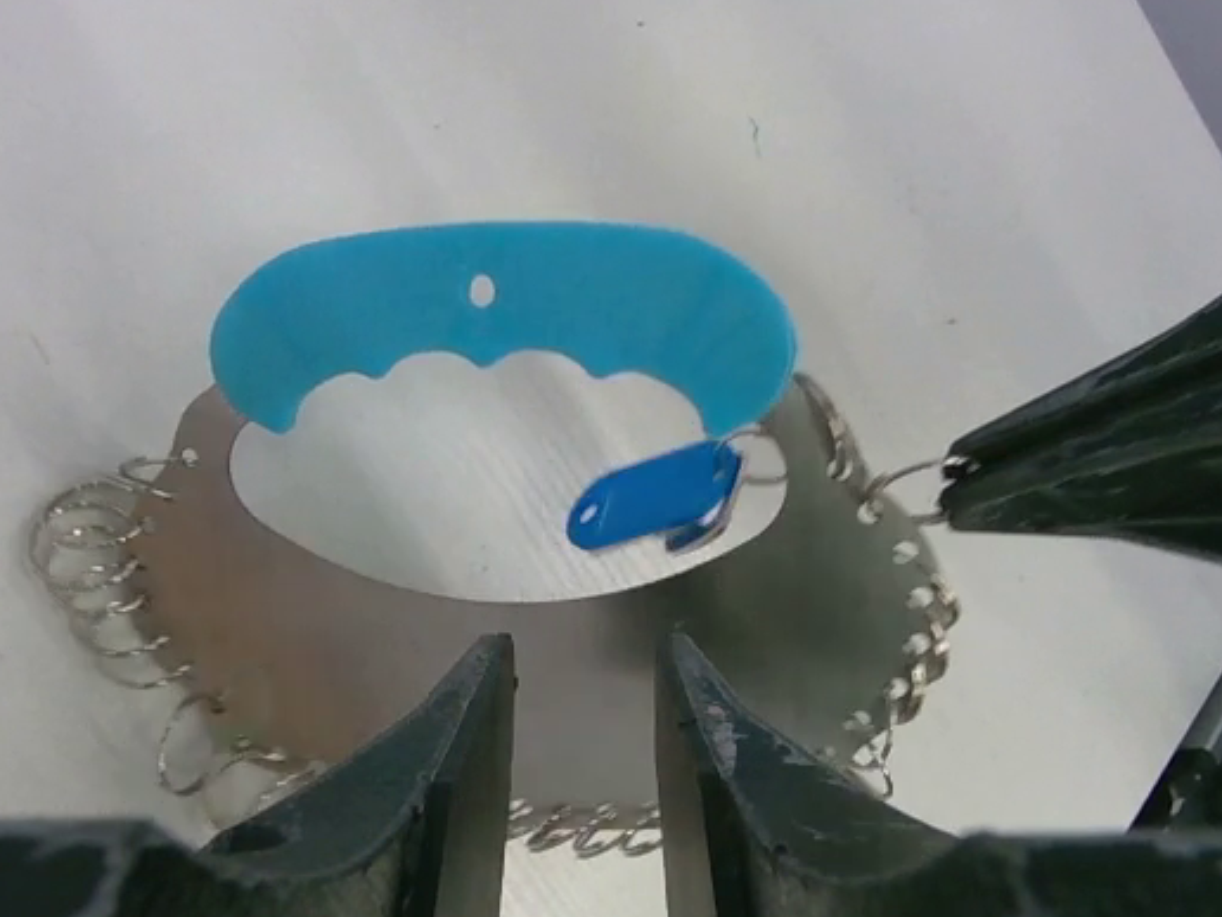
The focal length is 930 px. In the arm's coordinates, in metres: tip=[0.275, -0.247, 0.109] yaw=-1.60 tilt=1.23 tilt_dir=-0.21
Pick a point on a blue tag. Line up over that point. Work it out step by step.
Blue tag: pixel (678, 494)
Where the gripper would land: (404, 717)
Gap right in the image ≈ 0.033 m
Gap up in the image ≈ 0.039 m
Image right, in the arm's axes = (cos(yaw), sin(yaw)) = (cos(-1.60), sin(-1.60)) = (-0.029, -1.000)
Image up, in the arm's axes = (-sin(yaw), cos(yaw)) = (1.000, -0.029)
Move = gap right · image right + gap up · image up = 0.033 · (-0.029, -1.000) + 0.039 · (1.000, -0.029) = (0.038, -0.034) m
Goal = tip + move = (0.275, -0.247) + (0.038, -0.034) = (0.313, -0.281) m
Length of the move = √(0.038² + (-0.034)²) = 0.051 m
Lined up before the move (within 0.02 m)? 0.051 ≥ 0.02, so no
